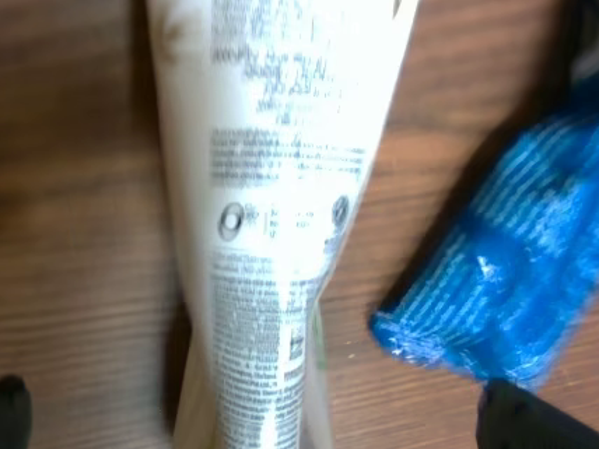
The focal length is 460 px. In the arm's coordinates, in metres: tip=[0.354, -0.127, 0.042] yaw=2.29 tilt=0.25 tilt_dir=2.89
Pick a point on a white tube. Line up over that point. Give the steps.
White tube: pixel (279, 58)
Going straight down, the gripper lands at: (238, 388)
Gap right in the picture ≈ 0.009 m
Gap up in the picture ≈ 0.068 m
Picture right, in the arm's axes = (cos(yaw), sin(yaw)) = (cos(2.29), sin(2.29)) = (-0.659, 0.752)
Picture up, in the arm's axes = (-sin(yaw), cos(yaw)) = (-0.752, -0.659)
Move = gap right · picture right + gap up · picture up = 0.009 · (-0.659, 0.752) + 0.068 · (-0.752, -0.659) = (-0.057, -0.038) m
New position = tip + move = (0.354, -0.127) + (-0.057, -0.038) = (0.297, -0.165) m
Distance to move = √((-0.057)² + (-0.038)²) = 0.069 m
Lined up before moving (within 0.02 m)? 0.069 ≥ 0.02, so no
